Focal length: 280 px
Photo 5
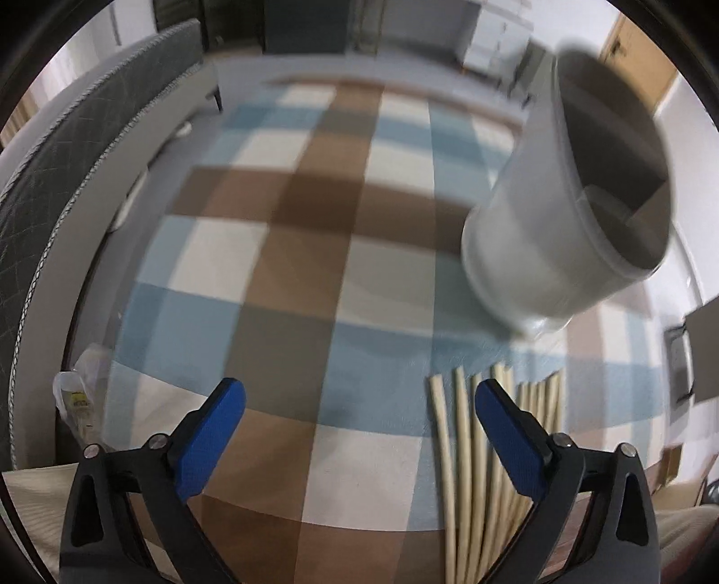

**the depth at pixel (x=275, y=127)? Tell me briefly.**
I'd estimate 23.8 cm.

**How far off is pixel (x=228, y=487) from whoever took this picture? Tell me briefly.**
It's 12.4 cm away.

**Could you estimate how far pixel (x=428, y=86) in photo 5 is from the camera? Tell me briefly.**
Depth: 101.0 cm.

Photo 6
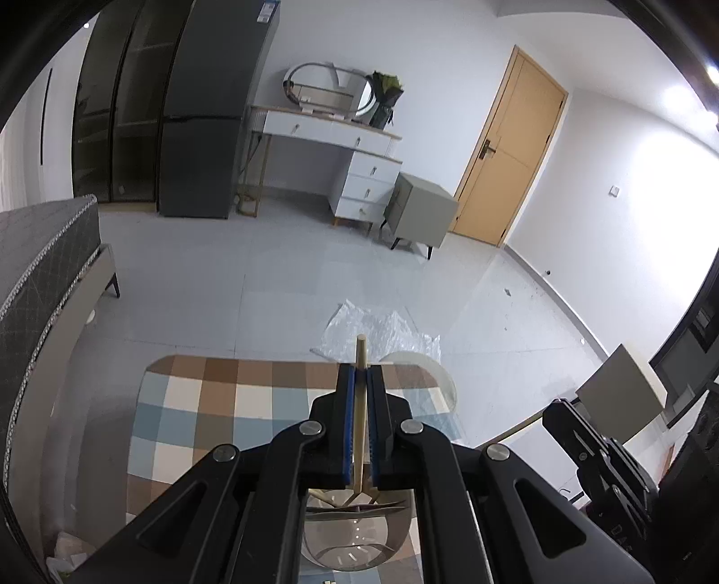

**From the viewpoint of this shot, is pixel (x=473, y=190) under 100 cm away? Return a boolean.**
false

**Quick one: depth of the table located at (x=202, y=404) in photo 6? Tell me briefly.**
Depth: 37.7 cm.

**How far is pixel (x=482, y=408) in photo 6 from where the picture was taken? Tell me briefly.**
Looks like 100.6 cm.

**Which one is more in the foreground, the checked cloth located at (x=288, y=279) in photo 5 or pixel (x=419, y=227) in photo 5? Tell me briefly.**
The checked cloth located at (x=288, y=279) in photo 5, it seems.

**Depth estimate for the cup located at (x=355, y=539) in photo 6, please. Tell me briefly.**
About 26.1 cm.

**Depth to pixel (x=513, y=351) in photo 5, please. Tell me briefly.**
Around 17.4 cm.

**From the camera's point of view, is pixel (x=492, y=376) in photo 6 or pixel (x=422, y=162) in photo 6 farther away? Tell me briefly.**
Probably pixel (x=422, y=162) in photo 6.

